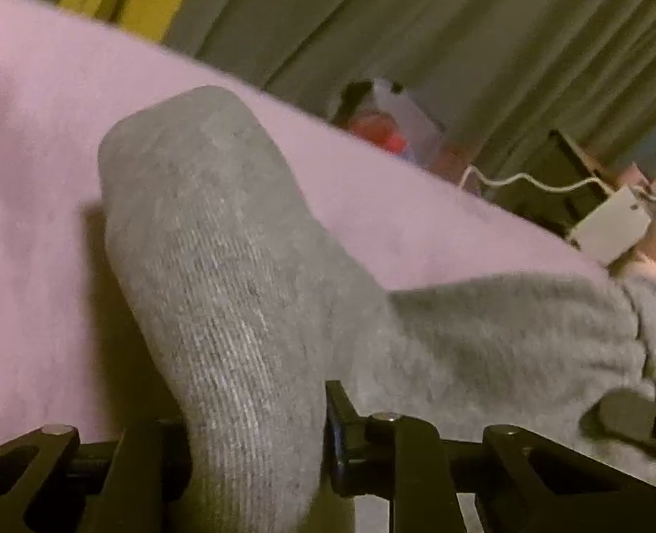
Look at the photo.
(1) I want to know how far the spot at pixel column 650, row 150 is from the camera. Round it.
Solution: Approximately 149 cm.
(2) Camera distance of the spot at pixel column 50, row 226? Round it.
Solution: 23 cm from the camera.
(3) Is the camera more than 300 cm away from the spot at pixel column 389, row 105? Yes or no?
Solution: no
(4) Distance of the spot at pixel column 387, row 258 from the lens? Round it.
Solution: Roughly 41 cm.
